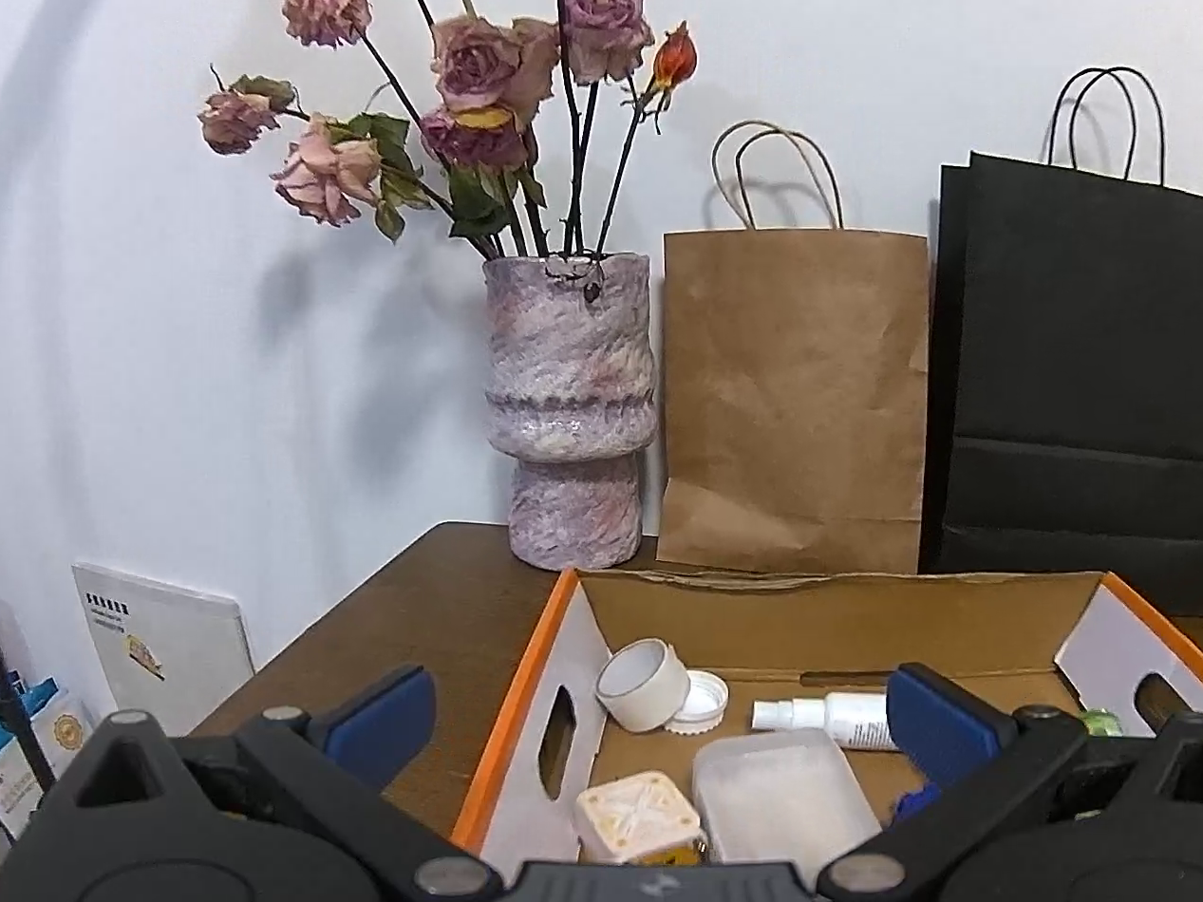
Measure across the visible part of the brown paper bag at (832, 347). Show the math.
True size ≈ 20.6 cm
Opposite edges: (664, 343), (926, 350)
Size in the image = √((926 − 664)² + (350 − 343)²) = 262 px
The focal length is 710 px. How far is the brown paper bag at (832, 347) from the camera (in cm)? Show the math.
Depth = focal length × true size / size in the image = 710 × 20.6 / 262 = 55.8 cm
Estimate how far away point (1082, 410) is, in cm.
44.1
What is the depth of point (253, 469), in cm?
72.7
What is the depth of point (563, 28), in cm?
35.3
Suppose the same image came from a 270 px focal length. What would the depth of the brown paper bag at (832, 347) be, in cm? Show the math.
Depth = focal length × true size / size in the image = 270 × 20.6 / 262 = 21.2 cm
